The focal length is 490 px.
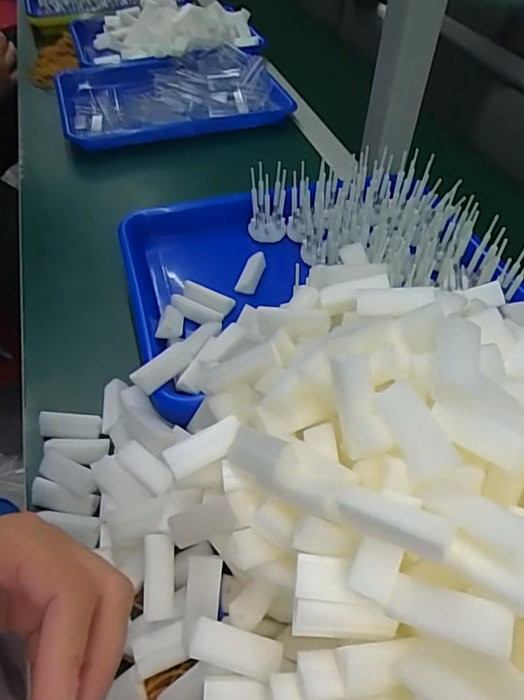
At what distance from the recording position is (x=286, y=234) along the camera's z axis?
20.20 inches

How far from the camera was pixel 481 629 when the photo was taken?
0.603 feet

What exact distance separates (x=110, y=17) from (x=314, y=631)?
1.153m

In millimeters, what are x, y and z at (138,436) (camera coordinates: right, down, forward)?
(-84, 59, 335)

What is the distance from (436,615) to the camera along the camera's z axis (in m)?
0.193

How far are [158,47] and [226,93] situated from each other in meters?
0.194

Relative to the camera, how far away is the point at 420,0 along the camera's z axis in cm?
53.2

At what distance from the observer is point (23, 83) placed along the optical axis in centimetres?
86.0

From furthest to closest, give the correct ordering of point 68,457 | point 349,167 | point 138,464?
point 349,167, point 68,457, point 138,464

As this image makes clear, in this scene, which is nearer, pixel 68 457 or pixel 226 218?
pixel 68 457

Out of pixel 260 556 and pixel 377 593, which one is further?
pixel 260 556

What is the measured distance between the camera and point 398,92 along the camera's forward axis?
687 mm

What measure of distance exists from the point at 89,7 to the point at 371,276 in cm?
108.8

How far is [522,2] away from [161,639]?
2053mm

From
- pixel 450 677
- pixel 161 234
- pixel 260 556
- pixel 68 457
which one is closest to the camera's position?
pixel 450 677

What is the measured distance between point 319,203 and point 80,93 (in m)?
0.514

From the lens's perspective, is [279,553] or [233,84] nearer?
[279,553]

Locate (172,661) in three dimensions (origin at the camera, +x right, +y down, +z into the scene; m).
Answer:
(-0.050, 0.172, 0.273)

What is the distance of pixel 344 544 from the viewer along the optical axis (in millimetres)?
223

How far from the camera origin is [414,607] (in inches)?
7.77

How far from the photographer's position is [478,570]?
0.637 feet

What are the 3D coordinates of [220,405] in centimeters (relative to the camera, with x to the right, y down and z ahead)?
(-2.4, 3.2, 29.1)

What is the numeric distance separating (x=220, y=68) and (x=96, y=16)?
0.404 m
